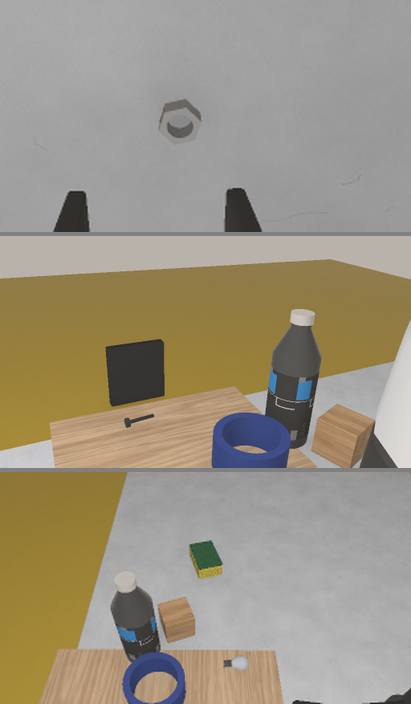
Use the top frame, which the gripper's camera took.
Pointing the fingers straight at the nut calls for a shift of 0.9 centimeters right and 0.7 centimeters up.
The nut sits 14.0 centimeters from the camera.
